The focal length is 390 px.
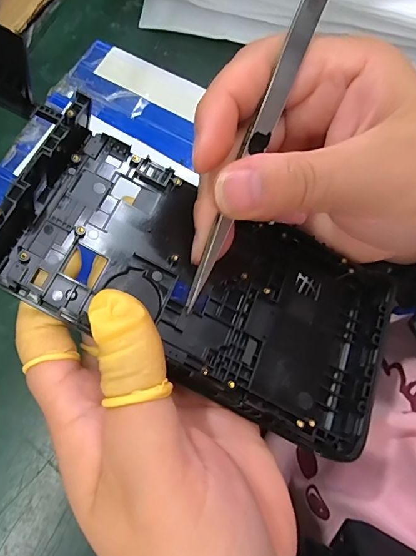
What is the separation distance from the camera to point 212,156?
0.126 meters

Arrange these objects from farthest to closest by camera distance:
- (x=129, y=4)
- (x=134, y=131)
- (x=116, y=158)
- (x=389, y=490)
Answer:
1. (x=129, y=4)
2. (x=134, y=131)
3. (x=389, y=490)
4. (x=116, y=158)

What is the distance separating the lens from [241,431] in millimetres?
144

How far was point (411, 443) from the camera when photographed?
188 millimetres

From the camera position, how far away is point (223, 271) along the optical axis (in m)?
0.159

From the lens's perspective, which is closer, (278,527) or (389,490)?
(278,527)

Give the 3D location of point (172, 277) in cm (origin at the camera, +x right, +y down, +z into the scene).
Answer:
(-1.7, -0.1, 15.0)

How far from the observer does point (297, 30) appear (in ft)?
0.429

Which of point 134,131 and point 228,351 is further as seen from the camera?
point 134,131

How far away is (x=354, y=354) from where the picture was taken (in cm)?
16.8

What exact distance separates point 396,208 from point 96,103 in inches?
8.32

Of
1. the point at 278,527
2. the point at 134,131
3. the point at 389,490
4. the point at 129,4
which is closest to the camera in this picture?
the point at 278,527

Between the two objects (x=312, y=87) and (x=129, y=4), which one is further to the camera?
(x=129, y=4)

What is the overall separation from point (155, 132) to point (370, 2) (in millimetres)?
180

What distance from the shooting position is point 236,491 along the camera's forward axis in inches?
4.20

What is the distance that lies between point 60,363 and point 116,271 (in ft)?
0.128

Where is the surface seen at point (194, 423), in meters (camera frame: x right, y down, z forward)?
(-0.008, 0.049, 0.139)

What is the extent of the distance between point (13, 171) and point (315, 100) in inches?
7.41

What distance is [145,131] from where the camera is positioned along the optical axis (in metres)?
0.263

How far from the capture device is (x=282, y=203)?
131 mm

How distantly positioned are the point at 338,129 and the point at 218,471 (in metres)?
0.113

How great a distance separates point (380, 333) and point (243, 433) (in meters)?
0.063

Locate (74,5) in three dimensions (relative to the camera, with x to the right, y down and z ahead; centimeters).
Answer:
(-11.1, -21.9, 29.0)
